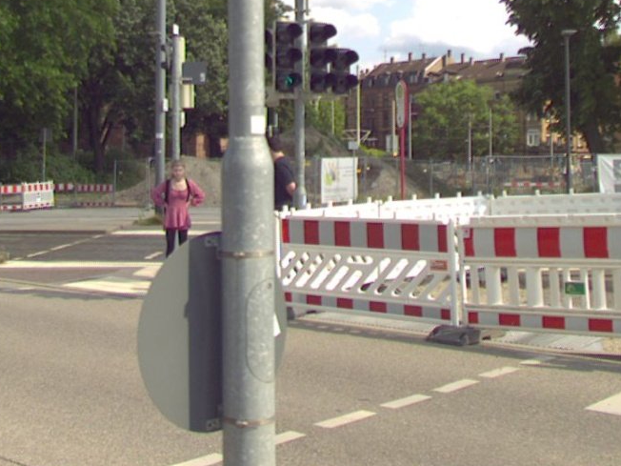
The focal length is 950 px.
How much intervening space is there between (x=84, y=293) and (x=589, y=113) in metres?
38.4

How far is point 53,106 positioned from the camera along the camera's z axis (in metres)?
48.8

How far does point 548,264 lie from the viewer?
27.5 ft

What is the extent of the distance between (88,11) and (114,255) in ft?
106

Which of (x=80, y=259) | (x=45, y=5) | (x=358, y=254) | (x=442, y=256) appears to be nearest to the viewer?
(x=442, y=256)

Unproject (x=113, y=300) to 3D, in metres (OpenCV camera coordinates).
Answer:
(-2.46, 0.82, 11.79)

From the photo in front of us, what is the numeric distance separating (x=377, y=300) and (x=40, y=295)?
14.8 ft

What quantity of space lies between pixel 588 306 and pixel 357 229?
12.7 ft

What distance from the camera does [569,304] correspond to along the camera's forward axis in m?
12.0

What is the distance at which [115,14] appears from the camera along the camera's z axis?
48.6 meters

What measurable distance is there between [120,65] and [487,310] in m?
47.5

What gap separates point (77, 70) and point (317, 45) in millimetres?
42217

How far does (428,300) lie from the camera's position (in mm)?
11857

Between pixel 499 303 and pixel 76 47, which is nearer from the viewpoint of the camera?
pixel 499 303

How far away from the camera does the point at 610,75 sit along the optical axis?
1925 inches

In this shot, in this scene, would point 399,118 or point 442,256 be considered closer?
point 442,256

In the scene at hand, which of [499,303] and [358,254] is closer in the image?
[358,254]

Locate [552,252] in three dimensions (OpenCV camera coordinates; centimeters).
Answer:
(203, 14, 828)

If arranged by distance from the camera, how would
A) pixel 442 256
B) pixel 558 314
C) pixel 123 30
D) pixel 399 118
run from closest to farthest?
pixel 442 256, pixel 558 314, pixel 399 118, pixel 123 30

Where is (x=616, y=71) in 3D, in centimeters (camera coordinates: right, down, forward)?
(1533, -796, 4880)

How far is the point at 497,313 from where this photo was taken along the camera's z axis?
1151 cm

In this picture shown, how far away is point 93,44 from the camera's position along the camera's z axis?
158 feet

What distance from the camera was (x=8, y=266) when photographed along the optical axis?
15.4 meters
